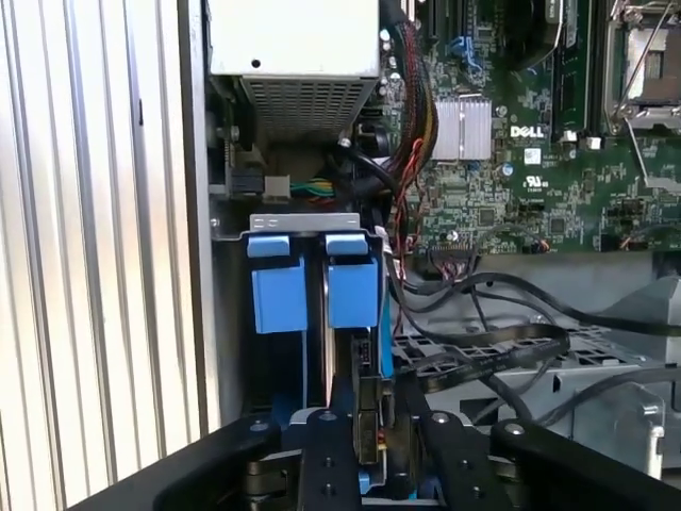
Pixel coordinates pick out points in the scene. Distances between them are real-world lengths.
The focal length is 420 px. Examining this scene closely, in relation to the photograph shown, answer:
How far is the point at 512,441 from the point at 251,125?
163 mm

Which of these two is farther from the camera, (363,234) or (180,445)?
(180,445)

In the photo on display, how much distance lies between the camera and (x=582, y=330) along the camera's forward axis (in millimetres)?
330

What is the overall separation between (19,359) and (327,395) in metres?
0.248

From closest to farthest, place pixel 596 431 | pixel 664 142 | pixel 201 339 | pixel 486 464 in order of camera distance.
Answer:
pixel 486 464 → pixel 201 339 → pixel 596 431 → pixel 664 142

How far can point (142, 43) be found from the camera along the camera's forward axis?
0.964ft

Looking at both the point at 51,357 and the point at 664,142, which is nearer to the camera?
the point at 51,357

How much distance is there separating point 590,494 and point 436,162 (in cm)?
26.2

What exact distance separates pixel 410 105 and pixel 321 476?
0.210m

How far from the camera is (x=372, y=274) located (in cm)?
17.4

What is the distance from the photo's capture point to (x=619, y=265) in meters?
0.353

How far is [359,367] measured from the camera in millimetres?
175

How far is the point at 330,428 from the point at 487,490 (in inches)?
1.59

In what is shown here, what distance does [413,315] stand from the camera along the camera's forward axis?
32.4cm

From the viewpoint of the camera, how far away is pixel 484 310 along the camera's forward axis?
13.51 inches

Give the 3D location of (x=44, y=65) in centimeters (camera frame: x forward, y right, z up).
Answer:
(28.5, -20.2, 13.4)

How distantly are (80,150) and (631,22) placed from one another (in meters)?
0.417

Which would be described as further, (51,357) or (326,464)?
(51,357)

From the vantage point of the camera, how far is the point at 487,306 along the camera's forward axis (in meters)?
0.343

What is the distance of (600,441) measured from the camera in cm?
23.2

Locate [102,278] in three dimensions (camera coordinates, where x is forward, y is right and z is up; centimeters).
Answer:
(30.2, -17.1, -1.2)

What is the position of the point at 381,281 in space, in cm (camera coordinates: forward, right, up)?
(17.7, 1.7, -0.9)

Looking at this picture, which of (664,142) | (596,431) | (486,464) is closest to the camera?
(486,464)
